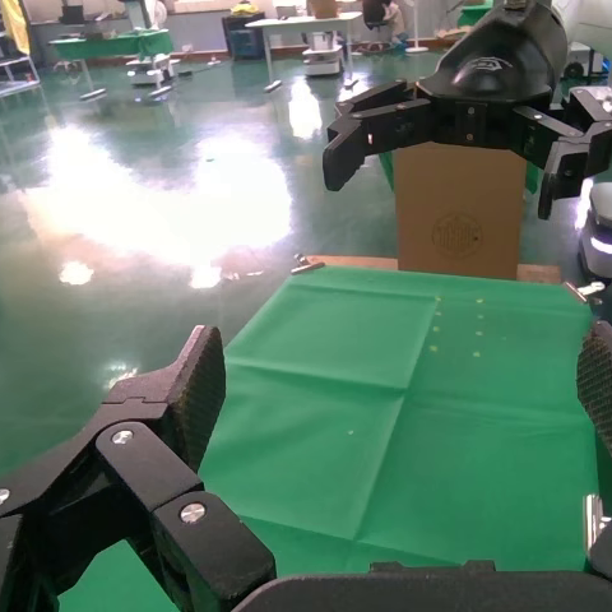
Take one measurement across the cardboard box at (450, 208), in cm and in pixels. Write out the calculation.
Real span ≈ 41.0 cm
Edge pixels: (396, 204), (522, 215)
Span in pixels = √((522 - 396)² + (215 - 204)²) = 126 px
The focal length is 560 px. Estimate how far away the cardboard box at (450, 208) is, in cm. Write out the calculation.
Depth = focal length × real span / span in pixels = 560 × 41.0 / 126 = 182.2 cm
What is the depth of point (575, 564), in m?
0.616
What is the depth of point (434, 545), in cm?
63.4
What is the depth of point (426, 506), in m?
0.679
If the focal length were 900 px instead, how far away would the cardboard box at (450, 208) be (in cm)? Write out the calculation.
Depth = focal length × real span / span in pixels = 900 × 41.0 / 126 = 292.9 cm
